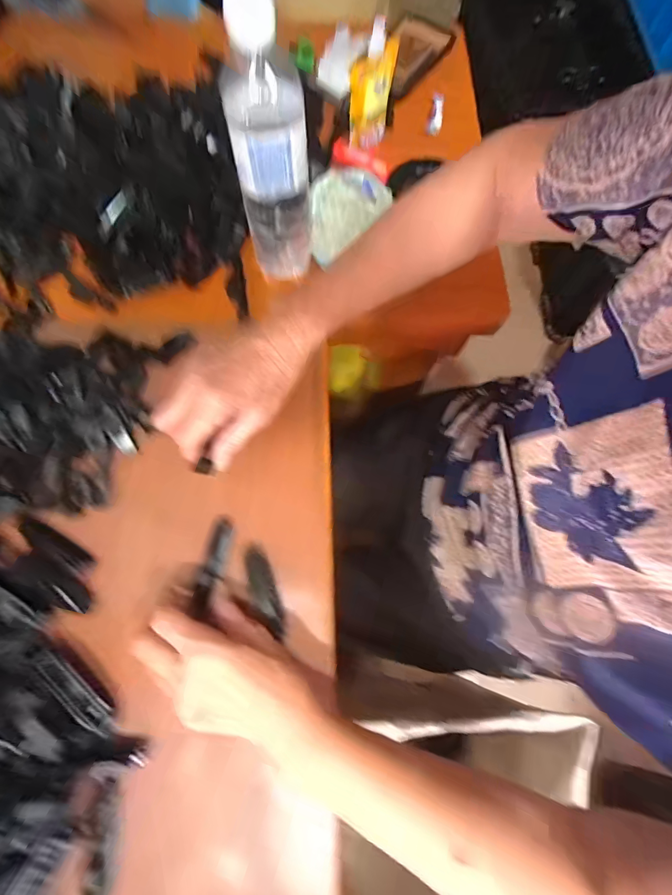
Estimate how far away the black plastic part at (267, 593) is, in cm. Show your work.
Edge pixels: (250, 544), (279, 642)
Real span ≈ 8.8 cm
Apparent span = sqrt((279 - 250)^2 + (642 - 544)^2) = 102 px
Focal length ≈ 390 px
Distance = focal length * real span / apparent span = 390 * 8.8 / 102 = 33.6 cm
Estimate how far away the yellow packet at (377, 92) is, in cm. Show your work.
Edge pixels: (387, 38), (368, 148)
Real span ≈ 12.4 cm
Apparent span = sqrt((387 - 368)^2 + (148 - 38)^2) = 112 px
Distance = focal length * real span / apparent span = 390 * 12.4 / 112 = 43.2 cm
